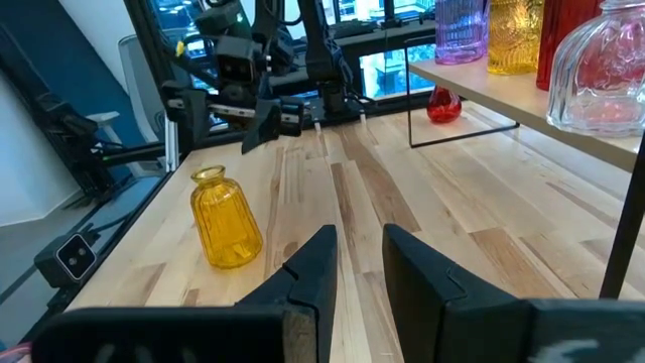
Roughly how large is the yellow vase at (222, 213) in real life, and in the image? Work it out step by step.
Real size ≈ 11.4 cm
Edge pixels: (207, 168), (240, 265)
Apparent size = sqrt((240 - 207)^2 + (265 - 168)^2) = 102 px
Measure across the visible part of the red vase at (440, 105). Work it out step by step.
Real size ≈ 6.7 cm
Edge pixels: (428, 102), (460, 112)
Apparent size = sqrt((460 - 428)^2 + (112 - 102)^2) = 34 px
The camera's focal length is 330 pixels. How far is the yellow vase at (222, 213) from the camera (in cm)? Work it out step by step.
Depth = focal length * real size / apparent size = 330 * 11.4 / 102 = 36.9 cm
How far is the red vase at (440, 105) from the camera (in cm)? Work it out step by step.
Depth = focal length * real size / apparent size = 330 * 6.7 / 34 = 65.0 cm
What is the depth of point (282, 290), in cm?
6.4
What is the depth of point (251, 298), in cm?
6.2
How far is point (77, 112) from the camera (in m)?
0.75
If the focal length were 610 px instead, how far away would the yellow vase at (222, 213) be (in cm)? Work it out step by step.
Depth = focal length * real size / apparent size = 610 * 11.4 / 102 = 68.2 cm
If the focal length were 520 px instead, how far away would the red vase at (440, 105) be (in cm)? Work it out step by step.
Depth = focal length * real size / apparent size = 520 * 6.7 / 34 = 102.5 cm
